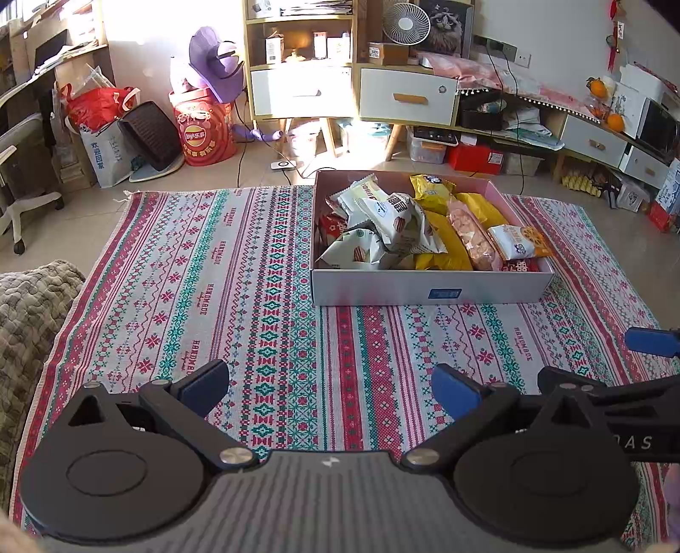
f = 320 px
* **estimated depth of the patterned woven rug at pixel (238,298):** 31 centimetres
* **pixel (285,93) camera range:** 98 centimetres
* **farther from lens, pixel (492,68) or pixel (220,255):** pixel (492,68)
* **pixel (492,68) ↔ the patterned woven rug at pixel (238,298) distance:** 130 centimetres
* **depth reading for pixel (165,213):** 41 centimetres
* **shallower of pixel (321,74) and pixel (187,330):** pixel (187,330)
